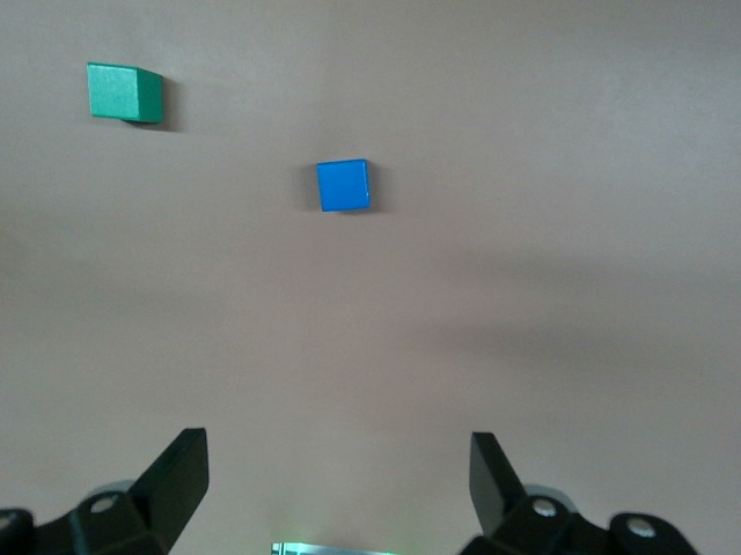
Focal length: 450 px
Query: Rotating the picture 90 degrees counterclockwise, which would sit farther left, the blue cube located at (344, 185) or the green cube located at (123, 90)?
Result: the green cube
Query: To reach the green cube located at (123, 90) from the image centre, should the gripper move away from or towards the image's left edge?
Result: towards
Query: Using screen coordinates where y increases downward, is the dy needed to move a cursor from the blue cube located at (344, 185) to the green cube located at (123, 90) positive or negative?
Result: negative
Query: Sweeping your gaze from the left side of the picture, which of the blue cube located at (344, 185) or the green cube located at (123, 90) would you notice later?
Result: the blue cube
